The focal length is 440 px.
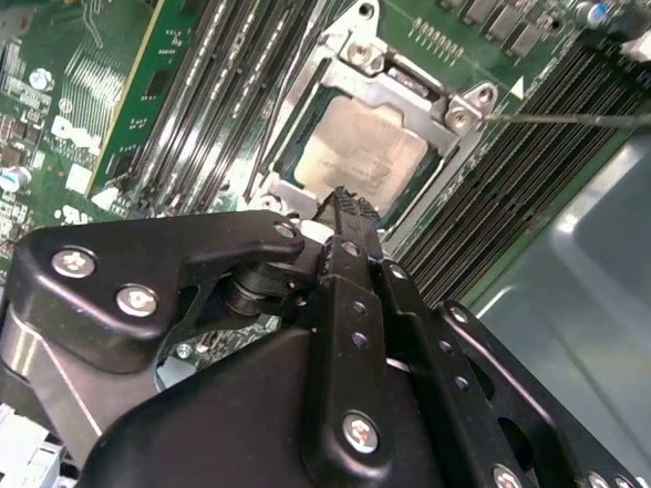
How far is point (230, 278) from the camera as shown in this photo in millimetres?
107

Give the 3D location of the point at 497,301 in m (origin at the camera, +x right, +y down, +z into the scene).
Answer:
(0.081, 0.027, 0.209)

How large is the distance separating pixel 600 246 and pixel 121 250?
0.577ft

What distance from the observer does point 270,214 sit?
0.386ft

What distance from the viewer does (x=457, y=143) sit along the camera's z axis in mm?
176

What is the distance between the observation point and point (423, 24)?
158 mm

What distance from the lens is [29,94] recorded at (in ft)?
0.541

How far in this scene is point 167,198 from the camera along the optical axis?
0.182 metres

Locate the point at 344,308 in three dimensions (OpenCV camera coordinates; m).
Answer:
(0.004, 0.013, 0.090)

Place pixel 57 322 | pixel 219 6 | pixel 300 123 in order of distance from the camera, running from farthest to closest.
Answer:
pixel 300 123 → pixel 219 6 → pixel 57 322

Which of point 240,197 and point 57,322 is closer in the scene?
point 57,322

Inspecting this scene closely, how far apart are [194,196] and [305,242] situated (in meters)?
0.081

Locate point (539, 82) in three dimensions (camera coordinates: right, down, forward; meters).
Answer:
(0.082, -0.062, 0.169)

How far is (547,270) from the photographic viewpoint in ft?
0.625

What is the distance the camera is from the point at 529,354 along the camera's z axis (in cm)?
17.8

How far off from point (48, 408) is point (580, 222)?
200 mm

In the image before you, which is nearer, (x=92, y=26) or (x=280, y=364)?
(x=280, y=364)

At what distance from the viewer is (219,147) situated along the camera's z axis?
0.576 feet

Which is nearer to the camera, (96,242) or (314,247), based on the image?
(96,242)

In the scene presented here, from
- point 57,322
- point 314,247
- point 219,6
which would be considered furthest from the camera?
point 219,6

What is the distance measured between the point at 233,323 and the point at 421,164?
0.107 metres

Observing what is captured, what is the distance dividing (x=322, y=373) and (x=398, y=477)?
0.062 feet
